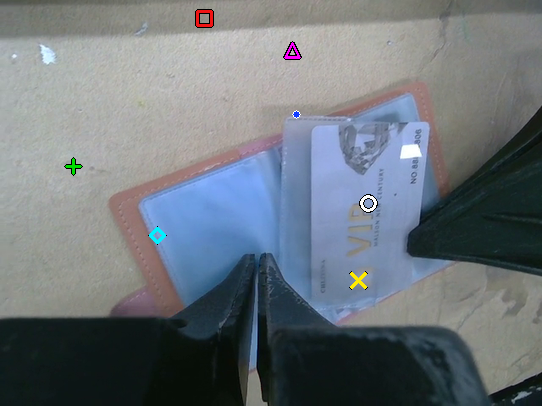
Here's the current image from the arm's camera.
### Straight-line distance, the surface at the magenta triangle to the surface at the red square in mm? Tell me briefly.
Looks like 41 millimetres.

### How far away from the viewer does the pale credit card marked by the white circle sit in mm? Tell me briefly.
Somewhere near 152 millimetres.

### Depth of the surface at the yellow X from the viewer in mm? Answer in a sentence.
Its depth is about 162 millimetres.

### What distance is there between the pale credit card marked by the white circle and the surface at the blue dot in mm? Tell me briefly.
Estimated: 54 millimetres.

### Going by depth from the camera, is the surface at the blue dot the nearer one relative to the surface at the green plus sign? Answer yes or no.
no

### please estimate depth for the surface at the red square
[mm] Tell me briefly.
Around 140 millimetres.

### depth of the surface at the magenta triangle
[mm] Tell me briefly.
Close to 152 millimetres.

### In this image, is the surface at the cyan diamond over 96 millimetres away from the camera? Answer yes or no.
yes

